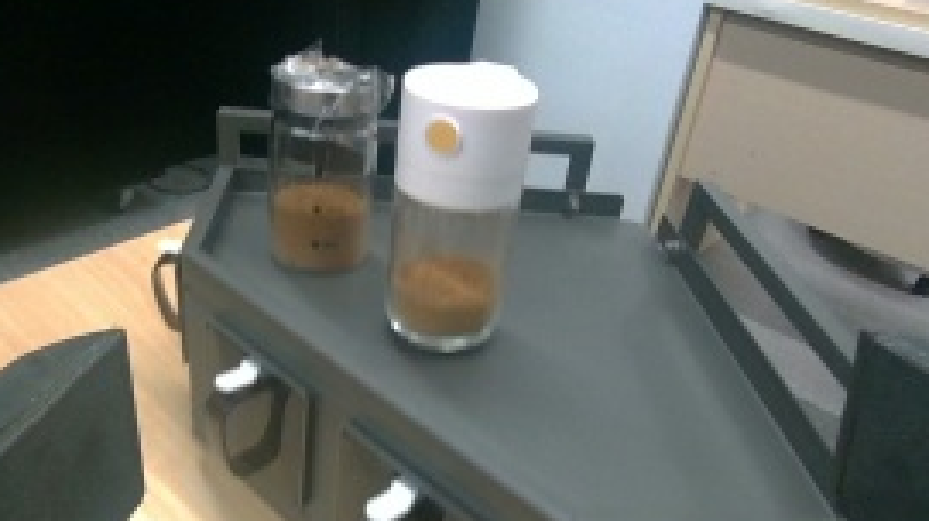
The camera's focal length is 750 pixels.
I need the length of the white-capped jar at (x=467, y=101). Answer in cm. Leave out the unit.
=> 13.7
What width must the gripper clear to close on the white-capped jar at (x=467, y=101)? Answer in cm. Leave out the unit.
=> 5.6
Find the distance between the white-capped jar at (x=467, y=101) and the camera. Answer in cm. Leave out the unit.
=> 30.8
